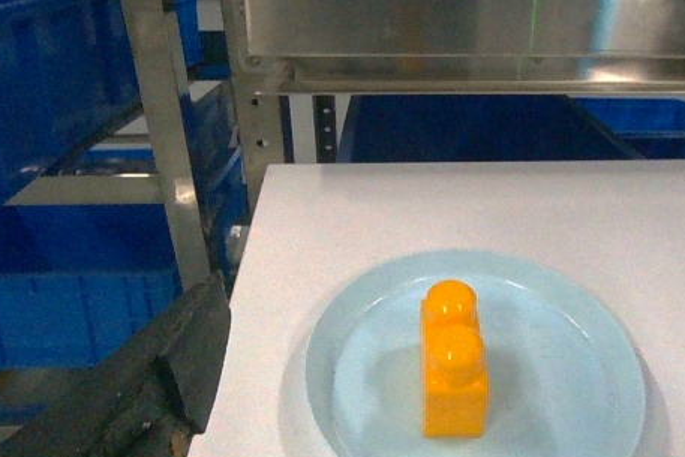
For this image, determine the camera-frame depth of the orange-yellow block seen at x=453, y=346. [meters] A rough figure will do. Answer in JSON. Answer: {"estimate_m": 0.29}
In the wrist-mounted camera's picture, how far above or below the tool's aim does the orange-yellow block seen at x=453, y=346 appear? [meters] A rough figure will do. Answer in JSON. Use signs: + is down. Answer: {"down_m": 0.15}
